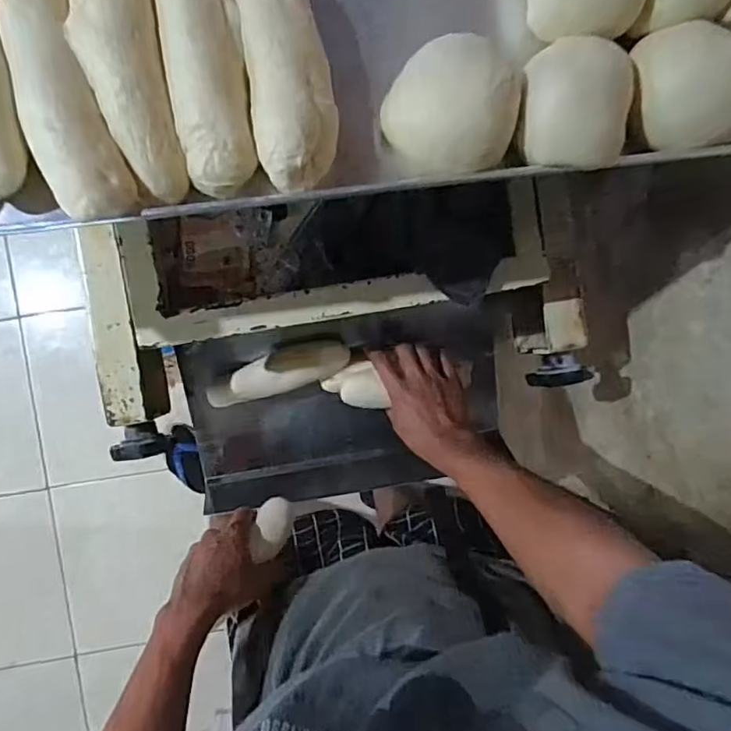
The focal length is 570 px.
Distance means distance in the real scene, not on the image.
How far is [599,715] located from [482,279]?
349mm

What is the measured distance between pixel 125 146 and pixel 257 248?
0.218 metres

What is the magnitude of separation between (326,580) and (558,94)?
0.458m

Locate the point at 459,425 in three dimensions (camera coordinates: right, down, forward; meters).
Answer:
(0.096, 0.063, 0.591)

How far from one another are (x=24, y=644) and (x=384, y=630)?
1.425 m

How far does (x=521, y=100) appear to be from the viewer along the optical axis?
0.352 m

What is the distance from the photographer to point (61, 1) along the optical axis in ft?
1.066

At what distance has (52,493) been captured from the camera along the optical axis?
1301 millimetres

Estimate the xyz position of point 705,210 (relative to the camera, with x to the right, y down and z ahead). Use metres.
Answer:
(0.325, -0.149, 0.562)

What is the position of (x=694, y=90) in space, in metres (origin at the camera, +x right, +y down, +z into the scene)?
(0.200, -0.167, 0.356)

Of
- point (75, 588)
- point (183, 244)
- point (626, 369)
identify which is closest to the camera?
point (183, 244)

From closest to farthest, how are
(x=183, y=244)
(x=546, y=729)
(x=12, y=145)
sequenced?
(x=546, y=729), (x=12, y=145), (x=183, y=244)

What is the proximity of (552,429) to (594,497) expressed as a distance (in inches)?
5.64

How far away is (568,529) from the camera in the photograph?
424mm

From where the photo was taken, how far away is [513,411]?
1.058 m

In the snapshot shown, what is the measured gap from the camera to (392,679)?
0.354 metres

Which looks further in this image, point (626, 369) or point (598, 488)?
point (598, 488)

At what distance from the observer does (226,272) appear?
1.791 ft

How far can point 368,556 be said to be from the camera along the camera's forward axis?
573mm

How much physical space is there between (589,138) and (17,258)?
4.283ft

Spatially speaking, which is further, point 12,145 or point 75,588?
point 75,588

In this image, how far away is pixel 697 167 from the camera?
1.845 feet
